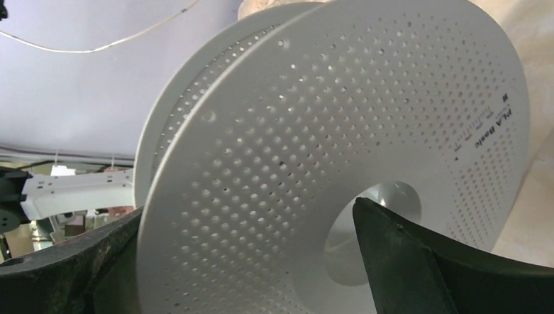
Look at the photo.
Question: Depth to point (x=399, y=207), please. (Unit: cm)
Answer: 14.3

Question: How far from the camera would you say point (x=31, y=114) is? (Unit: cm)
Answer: 71.3

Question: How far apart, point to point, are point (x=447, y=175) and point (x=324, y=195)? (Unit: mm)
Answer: 64

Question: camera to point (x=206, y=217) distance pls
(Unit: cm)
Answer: 9.5

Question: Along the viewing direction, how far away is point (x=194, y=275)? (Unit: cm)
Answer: 10.3

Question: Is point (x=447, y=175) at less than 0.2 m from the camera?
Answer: Yes

